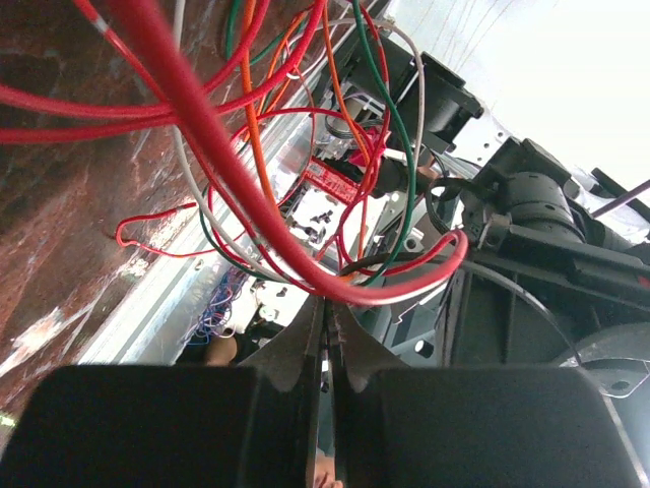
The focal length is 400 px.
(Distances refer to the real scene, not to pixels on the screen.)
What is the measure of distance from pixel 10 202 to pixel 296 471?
0.253ft

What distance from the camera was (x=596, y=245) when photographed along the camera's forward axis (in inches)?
9.98

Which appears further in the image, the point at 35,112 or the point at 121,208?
the point at 121,208

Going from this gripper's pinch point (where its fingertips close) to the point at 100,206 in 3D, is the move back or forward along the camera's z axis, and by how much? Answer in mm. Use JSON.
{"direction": "back", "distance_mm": 31}

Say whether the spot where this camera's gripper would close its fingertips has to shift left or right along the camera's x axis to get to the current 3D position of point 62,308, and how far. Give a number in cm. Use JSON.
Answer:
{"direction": "left", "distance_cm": 8.5}

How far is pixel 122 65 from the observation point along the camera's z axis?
0.089m

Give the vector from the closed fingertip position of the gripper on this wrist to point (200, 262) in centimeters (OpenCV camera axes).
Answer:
(-8.9, -0.5, 15.2)

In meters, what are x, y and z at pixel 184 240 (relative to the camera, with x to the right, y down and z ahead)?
(-0.087, -0.003, 0.243)

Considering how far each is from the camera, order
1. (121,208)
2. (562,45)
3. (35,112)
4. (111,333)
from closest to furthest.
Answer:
(35,112) < (121,208) < (111,333) < (562,45)

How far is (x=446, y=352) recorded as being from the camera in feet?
0.573

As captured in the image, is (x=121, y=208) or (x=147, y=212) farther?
(x=147, y=212)

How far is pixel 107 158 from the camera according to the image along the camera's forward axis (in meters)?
0.106

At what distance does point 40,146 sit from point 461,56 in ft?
2.476

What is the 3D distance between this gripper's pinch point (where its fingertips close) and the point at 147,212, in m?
0.074

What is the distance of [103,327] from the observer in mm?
196

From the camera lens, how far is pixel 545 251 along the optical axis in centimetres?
19.5

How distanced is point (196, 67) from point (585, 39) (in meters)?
0.733

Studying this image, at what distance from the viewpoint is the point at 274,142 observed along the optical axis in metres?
0.355

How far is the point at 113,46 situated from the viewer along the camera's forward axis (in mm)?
82

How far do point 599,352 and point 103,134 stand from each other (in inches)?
8.19

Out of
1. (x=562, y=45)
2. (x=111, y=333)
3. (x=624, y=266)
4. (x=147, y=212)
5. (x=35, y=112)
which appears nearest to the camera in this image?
(x=35, y=112)

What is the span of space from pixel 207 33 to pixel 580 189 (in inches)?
11.02

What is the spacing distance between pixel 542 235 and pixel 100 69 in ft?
0.648

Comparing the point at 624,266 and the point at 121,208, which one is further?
the point at 624,266

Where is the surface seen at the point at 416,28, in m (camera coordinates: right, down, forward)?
(0.158, -0.378, 0.690)

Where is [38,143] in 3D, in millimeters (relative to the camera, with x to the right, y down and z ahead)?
(-57, -20, 78)

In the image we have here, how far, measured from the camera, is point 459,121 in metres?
0.420
